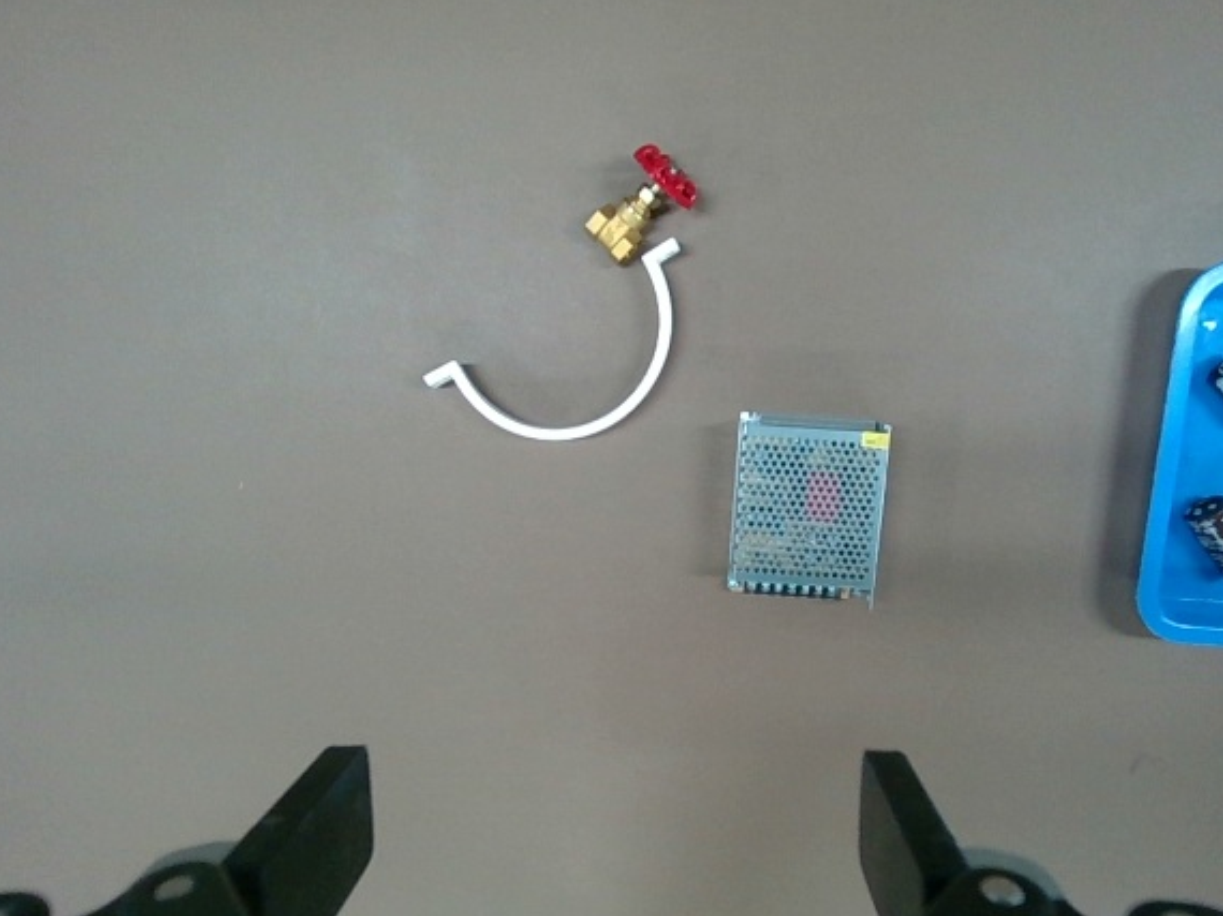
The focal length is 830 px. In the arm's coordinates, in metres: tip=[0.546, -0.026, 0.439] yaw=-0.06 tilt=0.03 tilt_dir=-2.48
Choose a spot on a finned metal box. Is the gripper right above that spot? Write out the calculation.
Finned metal box: at (812, 477)
Spot straight below the gripper: (669, 499)
Gap right in the picture ~ 0.097 m
Gap up in the picture ~ 0.018 m
Picture right, in the arm's axes = (cos(yaw), sin(yaw)) = (cos(-0.06), sin(-0.06)) = (0.998, -0.060)
Picture up, in the arm's axes = (-sin(yaw), cos(yaw)) = (0.060, 0.998)
Move = gap right * picture right + gap up * picture up = 0.097 * (0.998, -0.060) + 0.018 * (0.060, 0.998) = (0.098, 0.012) m
Target = tip + move = (0.546, -0.026) + (0.098, 0.012) = (0.644, -0.014) m
Length of the move = sqrt(0.098**2 + 0.012**2) = 0.099 m
Lined up (within 0.02 m)? 0.099 >= 0.02, so no
